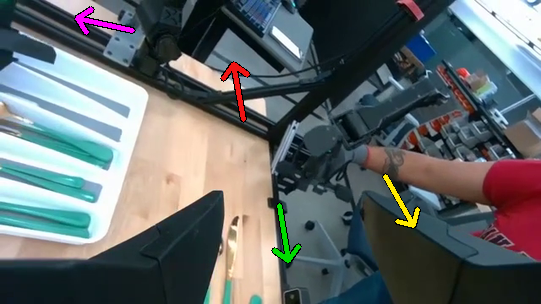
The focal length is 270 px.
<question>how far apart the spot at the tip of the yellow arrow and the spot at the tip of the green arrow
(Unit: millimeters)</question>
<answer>1683 mm</answer>
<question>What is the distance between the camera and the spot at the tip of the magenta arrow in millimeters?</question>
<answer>538 mm</answer>
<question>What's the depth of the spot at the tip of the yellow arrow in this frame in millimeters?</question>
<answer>77 mm</answer>
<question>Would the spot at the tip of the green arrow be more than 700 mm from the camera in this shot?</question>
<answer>yes</answer>
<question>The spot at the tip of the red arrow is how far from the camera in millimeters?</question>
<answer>2375 mm</answer>
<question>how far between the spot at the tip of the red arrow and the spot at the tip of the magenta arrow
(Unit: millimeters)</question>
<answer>1908 mm</answer>
